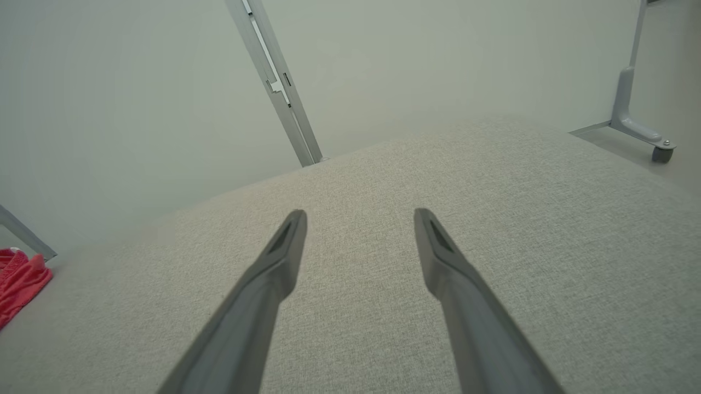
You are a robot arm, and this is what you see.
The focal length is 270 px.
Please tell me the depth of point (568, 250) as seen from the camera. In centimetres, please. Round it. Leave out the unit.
22
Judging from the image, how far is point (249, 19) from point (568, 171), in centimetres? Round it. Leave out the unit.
72
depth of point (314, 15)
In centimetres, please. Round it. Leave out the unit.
65
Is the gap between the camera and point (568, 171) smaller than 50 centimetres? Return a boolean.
true
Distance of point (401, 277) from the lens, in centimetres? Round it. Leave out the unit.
24
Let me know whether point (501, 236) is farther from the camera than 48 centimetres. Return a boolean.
false
